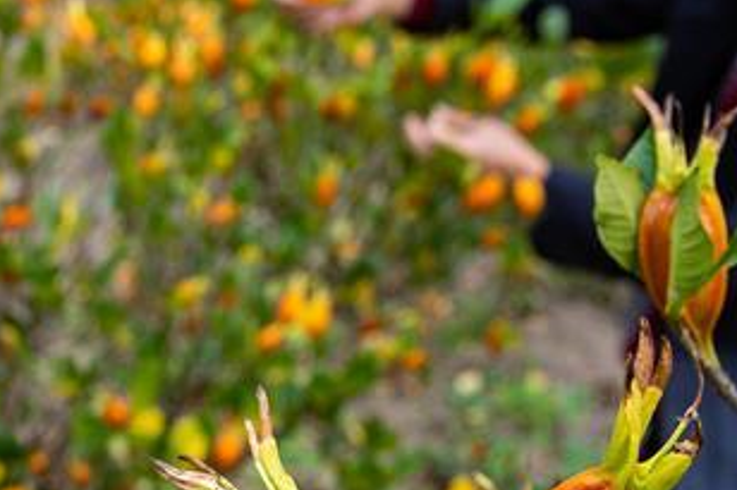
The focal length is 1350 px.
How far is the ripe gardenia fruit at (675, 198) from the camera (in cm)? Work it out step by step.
Edge pixels: (645, 100), (707, 342)
Real size ≈ 12.5 cm
Size in the image = √((707 - 645)² + (342 - 100)²) = 250 px
Depth = focal length × real size / size in the image = 1350 × 12.5 / 250 = 67.5 cm
